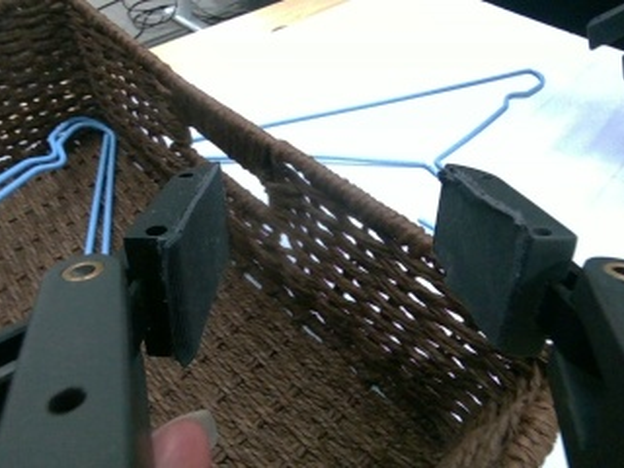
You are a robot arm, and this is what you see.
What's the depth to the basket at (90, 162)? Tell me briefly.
The camera is separated from the basket at (90, 162) by 0.343 m.
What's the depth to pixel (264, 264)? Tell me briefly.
The camera is separated from pixel (264, 264) by 0.262 m.
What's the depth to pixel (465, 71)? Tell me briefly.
The camera is separated from pixel (465, 71) by 0.475 m.
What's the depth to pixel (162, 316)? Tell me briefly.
The camera is separated from pixel (162, 316) by 0.081 m.
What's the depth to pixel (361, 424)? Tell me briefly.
The camera is separated from pixel (361, 424) by 0.224 m.
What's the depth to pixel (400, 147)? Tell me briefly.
The camera is separated from pixel (400, 147) by 0.382 m.
